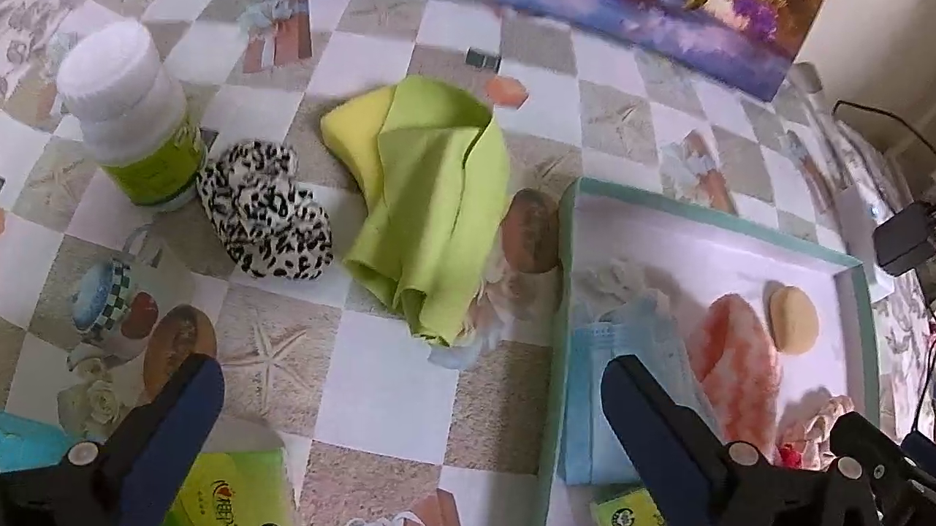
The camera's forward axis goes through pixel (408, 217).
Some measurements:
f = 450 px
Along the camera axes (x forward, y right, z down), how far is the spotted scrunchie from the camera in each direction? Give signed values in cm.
[20.1, -6.4, -0.3]
